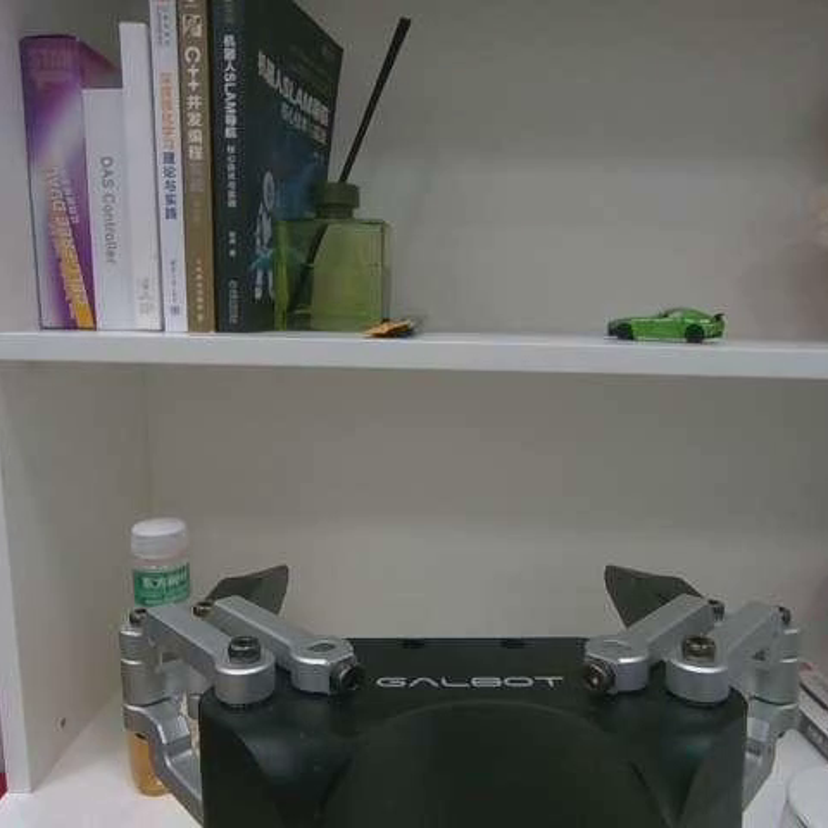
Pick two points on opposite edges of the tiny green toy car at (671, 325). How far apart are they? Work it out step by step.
True size ~ 8.2 cm
Edge pixels: (608, 323), (725, 327)
Apparent size = sqrt((725 - 608)**2 + (327 - 323)**2) = 117 px
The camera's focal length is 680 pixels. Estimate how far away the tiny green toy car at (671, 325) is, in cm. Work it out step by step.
Depth = focal length * true size / apparent size = 680 * 8.2 / 117 = 47.7 cm
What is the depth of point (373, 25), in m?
0.628
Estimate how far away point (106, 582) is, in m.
0.622
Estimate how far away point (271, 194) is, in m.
0.528
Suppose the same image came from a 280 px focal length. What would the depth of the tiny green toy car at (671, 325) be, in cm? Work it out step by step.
Depth = focal length * true size / apparent size = 280 * 8.2 / 117 = 19.6 cm
